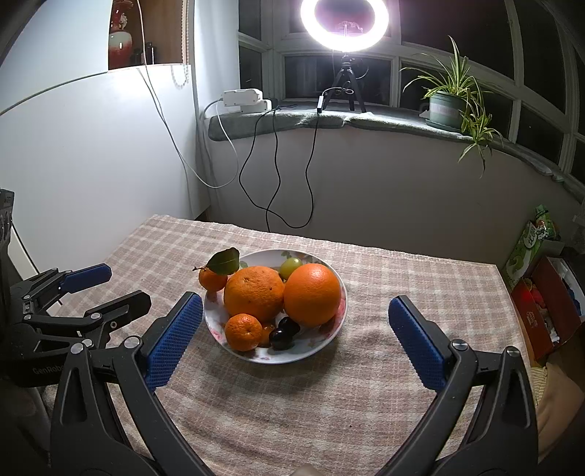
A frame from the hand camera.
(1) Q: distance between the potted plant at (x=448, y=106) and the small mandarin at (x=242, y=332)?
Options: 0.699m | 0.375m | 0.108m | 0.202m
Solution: 0.699m
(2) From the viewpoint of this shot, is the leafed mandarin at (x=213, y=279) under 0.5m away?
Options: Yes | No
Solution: Yes
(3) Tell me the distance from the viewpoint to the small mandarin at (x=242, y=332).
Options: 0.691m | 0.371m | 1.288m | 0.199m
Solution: 0.199m
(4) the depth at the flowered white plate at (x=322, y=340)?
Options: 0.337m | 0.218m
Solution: 0.218m
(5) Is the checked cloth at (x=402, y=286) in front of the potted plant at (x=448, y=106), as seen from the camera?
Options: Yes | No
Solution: Yes
